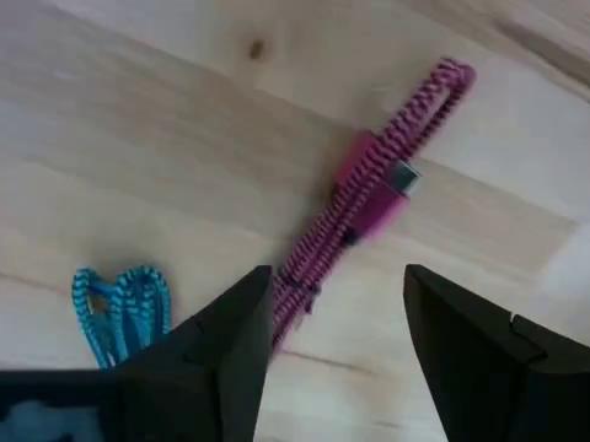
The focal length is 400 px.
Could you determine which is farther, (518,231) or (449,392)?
(518,231)

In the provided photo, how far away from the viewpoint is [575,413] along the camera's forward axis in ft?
0.15

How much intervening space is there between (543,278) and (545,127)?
60 mm

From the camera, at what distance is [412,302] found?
0.10 metres

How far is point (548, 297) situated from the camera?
0.480 ft

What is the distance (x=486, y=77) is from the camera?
10.3 cm

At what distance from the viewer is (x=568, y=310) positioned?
150 mm

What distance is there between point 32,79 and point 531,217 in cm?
15.0

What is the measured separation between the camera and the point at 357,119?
0.357 ft

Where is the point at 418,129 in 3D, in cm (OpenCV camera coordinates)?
(3.3, -2.4, 10.4)

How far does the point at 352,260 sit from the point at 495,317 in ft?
0.21

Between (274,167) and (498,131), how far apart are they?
65 mm

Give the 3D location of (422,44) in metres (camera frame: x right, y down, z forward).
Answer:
(0.032, -0.044, 0.098)

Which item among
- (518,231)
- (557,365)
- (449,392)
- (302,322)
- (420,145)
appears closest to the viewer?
(557,365)

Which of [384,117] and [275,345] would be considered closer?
[384,117]

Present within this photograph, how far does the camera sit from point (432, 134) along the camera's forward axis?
10.6 centimetres

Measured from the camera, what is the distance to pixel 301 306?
135mm
